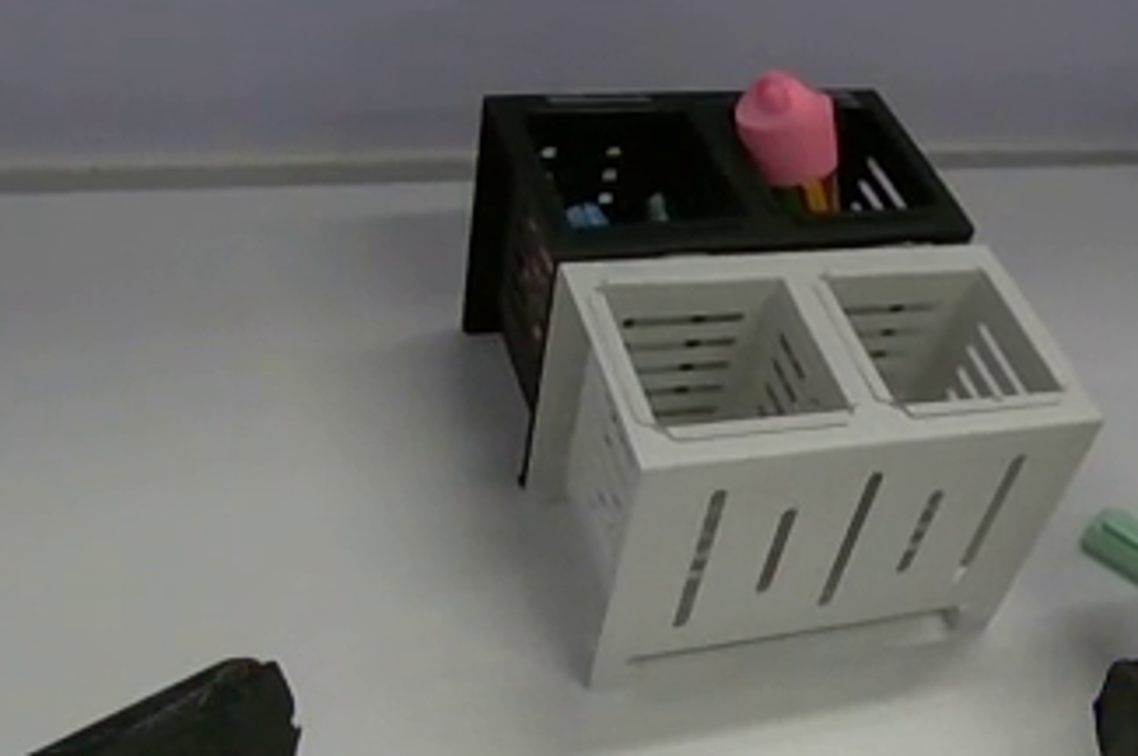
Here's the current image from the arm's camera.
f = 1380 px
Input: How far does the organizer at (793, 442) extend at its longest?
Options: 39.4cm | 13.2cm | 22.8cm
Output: 22.8cm
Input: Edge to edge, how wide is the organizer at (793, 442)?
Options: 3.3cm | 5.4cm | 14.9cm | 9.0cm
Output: 14.9cm
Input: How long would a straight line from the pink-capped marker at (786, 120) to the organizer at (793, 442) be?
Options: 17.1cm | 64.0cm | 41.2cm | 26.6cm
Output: 17.1cm
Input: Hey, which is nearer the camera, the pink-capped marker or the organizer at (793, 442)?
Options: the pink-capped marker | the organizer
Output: the organizer
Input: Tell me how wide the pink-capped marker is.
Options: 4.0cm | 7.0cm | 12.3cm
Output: 4.0cm
